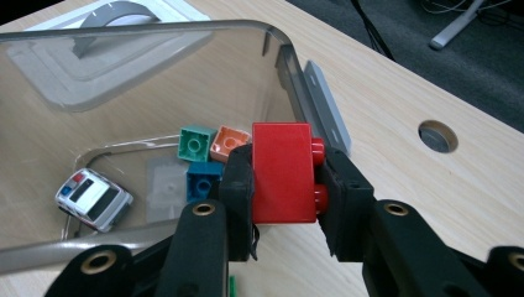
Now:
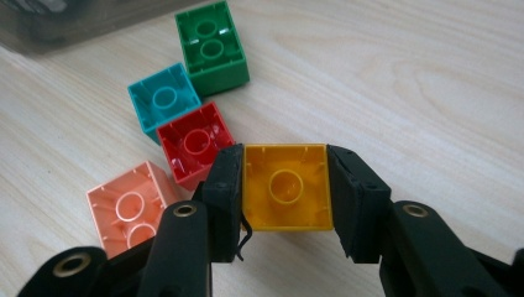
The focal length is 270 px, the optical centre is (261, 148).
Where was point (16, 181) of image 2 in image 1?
out of view
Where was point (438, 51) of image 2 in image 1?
out of view
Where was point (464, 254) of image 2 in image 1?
on the gripper
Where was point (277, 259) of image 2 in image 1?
out of view
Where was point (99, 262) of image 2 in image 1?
on the gripper
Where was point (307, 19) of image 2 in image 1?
[290, 278]
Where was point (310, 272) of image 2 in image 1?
out of view
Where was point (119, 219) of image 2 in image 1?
out of view
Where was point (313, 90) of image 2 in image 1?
out of view
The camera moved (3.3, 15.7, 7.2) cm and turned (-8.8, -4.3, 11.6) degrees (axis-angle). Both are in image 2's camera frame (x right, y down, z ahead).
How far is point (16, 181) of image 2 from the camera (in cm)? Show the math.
Match in image 1: out of view, so can't triangulate
Estimated depth ≈ 15.4 cm
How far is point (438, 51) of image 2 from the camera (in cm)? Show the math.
Match in image 1: out of view, so can't triangulate
Estimated depth ≈ 16.2 cm
